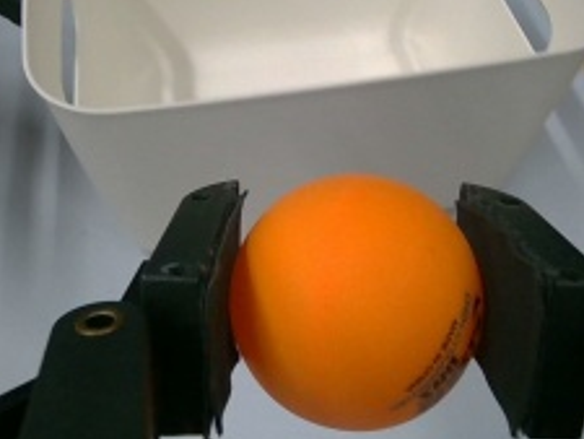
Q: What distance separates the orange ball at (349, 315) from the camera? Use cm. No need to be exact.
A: 8
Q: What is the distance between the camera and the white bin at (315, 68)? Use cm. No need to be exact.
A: 42
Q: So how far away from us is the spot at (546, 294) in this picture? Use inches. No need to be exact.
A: 3
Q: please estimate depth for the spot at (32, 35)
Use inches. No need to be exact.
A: 9
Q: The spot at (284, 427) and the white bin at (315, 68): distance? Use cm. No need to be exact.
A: 26
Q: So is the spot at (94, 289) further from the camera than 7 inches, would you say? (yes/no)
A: Yes.
